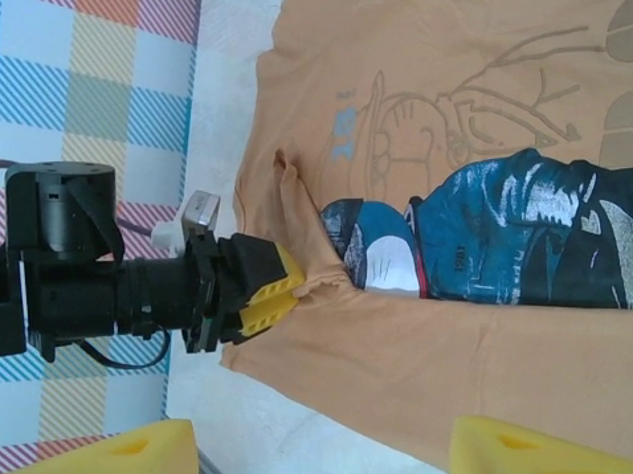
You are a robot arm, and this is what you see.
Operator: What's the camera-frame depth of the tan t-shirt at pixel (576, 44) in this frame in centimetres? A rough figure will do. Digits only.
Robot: 26
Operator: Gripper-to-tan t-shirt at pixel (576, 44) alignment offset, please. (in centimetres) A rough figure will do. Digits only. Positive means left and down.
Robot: [-13, -5]
